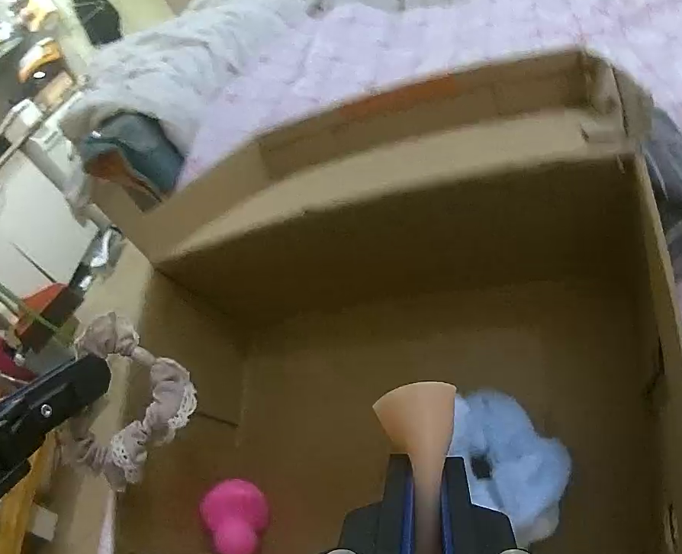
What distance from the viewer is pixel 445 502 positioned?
0.288ft

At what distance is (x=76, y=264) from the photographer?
2.488 meters

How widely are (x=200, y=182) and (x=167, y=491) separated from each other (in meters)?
0.221

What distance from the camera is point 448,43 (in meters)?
0.655

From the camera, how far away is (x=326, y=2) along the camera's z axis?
2.808ft

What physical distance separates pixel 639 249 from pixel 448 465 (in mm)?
144

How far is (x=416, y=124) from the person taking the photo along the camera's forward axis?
1.209 ft

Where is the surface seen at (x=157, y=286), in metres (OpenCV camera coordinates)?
(-0.119, 0.003, 0.288)

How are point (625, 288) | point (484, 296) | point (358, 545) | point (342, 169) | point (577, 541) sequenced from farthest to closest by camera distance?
point (342, 169) > point (484, 296) > point (625, 288) > point (577, 541) > point (358, 545)

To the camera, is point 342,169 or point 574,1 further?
point 574,1

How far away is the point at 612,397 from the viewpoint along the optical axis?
21.2 cm

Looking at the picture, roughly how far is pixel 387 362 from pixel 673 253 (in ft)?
0.618

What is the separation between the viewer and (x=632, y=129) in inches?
6.87

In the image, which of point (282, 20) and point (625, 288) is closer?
point (625, 288)

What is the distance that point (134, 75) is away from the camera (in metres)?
0.588

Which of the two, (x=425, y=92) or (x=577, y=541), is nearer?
(x=577, y=541)

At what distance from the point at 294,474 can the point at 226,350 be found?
0.340ft

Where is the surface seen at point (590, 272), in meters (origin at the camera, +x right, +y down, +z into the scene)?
(0.144, -0.006, 0.246)

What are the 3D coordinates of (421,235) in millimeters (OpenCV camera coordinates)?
(41, -22, 241)

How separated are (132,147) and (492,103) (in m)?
0.431

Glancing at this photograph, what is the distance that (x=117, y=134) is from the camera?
0.528 meters

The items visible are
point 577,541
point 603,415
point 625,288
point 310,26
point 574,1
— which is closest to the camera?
point 577,541

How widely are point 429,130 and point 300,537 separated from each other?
0.315 metres
